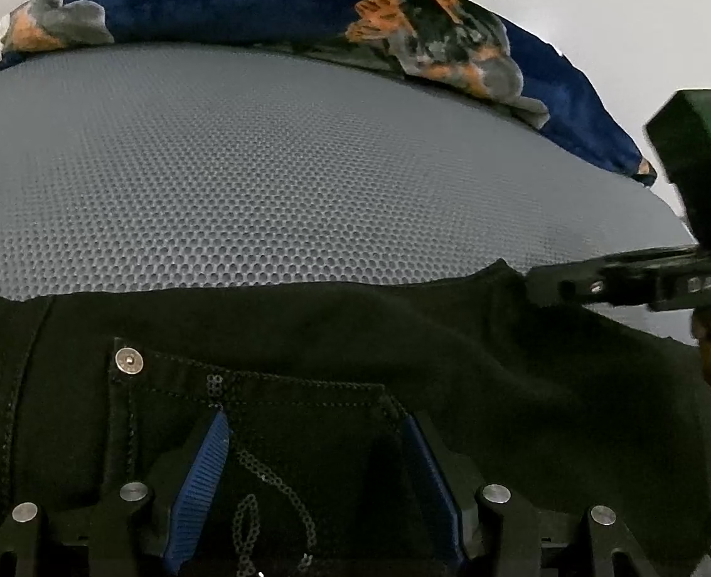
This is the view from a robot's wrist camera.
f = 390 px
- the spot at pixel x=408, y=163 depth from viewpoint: 28.2 centimetres
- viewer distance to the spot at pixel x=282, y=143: 24.9 centimetres
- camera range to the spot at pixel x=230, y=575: 8.7 centimetres
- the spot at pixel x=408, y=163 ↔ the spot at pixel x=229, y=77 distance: 17.7 centimetres
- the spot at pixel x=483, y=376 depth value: 16.0 centimetres
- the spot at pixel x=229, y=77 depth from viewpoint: 29.6 centimetres
